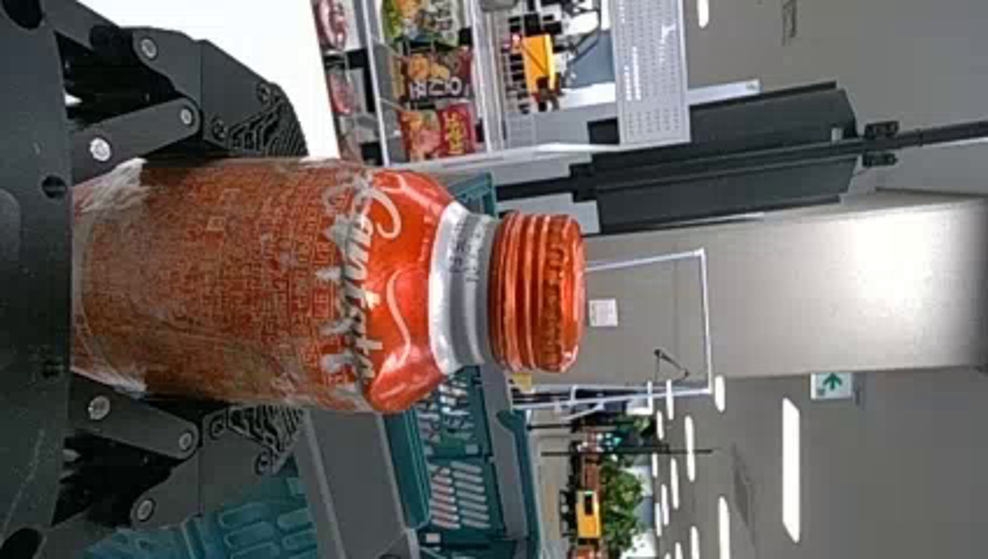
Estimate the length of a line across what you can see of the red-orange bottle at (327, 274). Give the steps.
True size ≈ 6.3 cm
Opposite edges: (317, 406), (336, 159)
Size in the image = √((336 - 317)² + (406 - 159)²) = 248 px
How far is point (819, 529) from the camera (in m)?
3.67
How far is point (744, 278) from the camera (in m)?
2.17
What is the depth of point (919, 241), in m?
2.02
